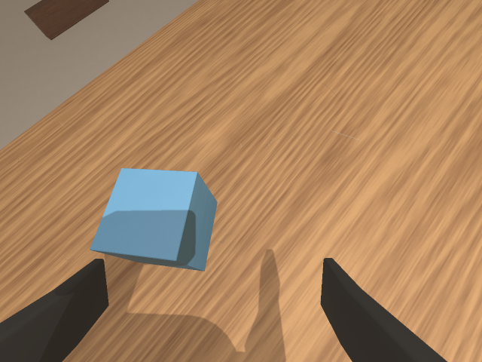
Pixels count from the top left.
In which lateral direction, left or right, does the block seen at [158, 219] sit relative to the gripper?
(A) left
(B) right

A

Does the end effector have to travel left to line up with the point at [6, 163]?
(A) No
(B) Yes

B

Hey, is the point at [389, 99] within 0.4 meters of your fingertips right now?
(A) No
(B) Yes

B

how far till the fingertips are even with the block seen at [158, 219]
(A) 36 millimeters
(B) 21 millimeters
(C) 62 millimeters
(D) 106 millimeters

A

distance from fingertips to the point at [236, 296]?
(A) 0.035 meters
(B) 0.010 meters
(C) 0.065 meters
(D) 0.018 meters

C

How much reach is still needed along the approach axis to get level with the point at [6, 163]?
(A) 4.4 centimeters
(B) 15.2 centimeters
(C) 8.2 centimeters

B

